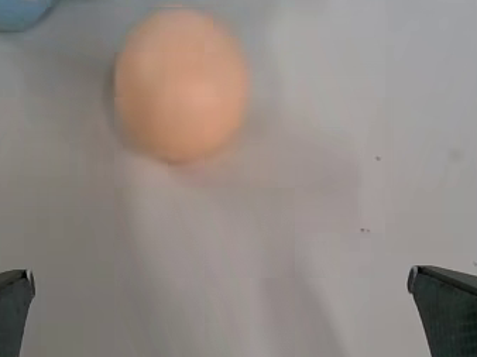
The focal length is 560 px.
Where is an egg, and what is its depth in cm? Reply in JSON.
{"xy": [181, 72], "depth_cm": 16.7}
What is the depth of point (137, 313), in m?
0.151
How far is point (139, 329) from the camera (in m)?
0.148
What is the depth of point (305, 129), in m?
0.201
